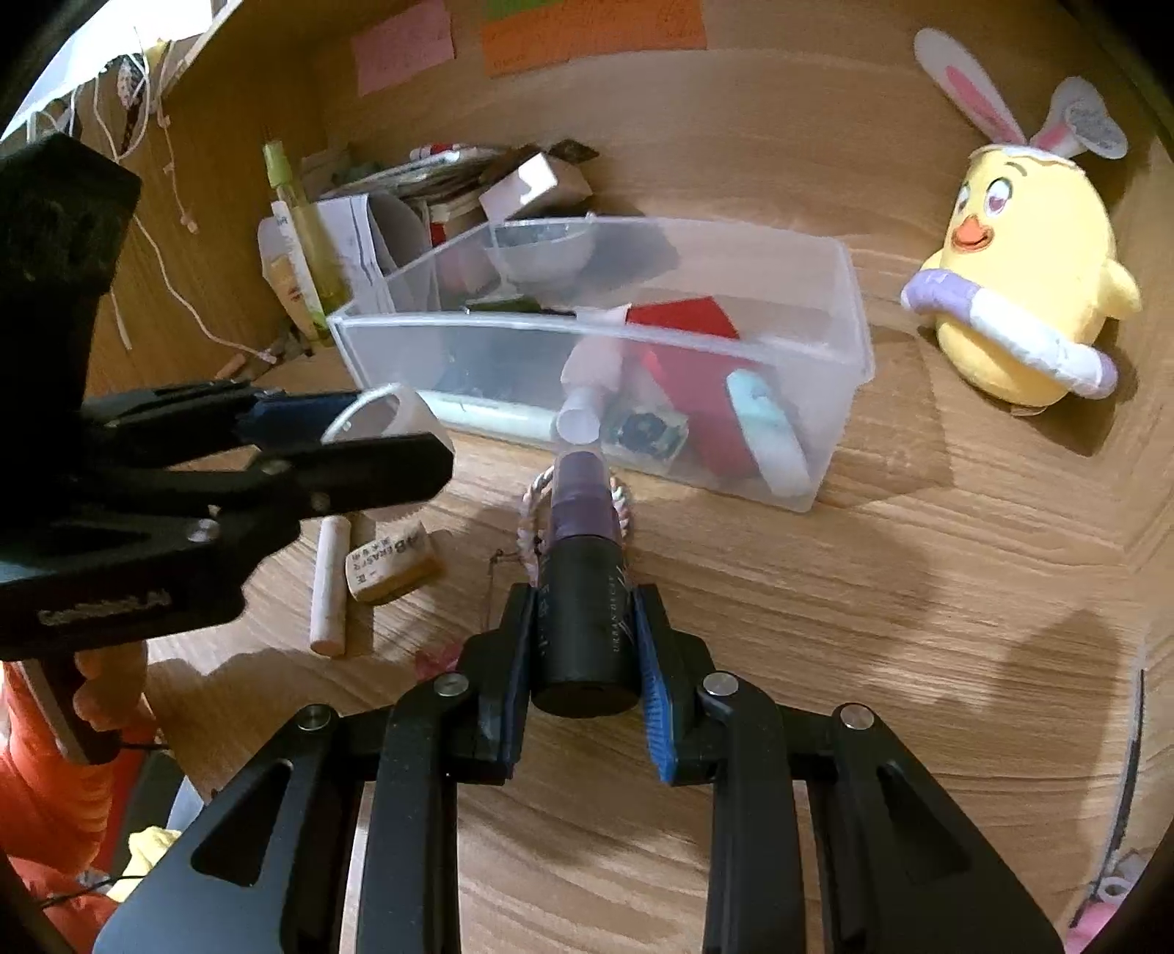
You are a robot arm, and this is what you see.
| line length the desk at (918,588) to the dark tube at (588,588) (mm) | 137 |
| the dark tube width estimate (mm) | 24 |
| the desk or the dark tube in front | dark tube |
